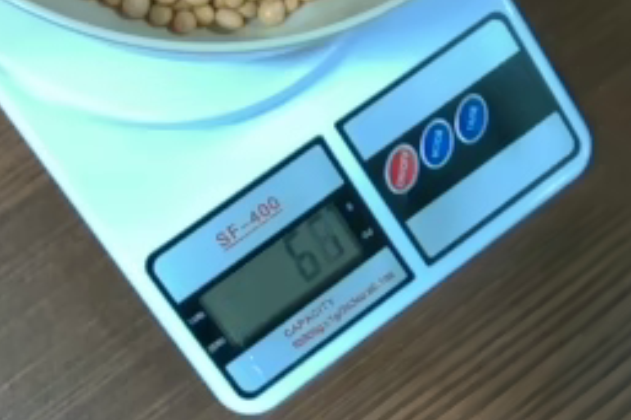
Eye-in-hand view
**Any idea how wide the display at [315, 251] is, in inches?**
about 0.8 in

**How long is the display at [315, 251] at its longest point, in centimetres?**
about 5.1 cm

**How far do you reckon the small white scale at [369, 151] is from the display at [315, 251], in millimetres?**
about 36 mm

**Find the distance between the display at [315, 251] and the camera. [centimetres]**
about 25.1 cm

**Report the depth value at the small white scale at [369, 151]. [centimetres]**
about 25.2 cm

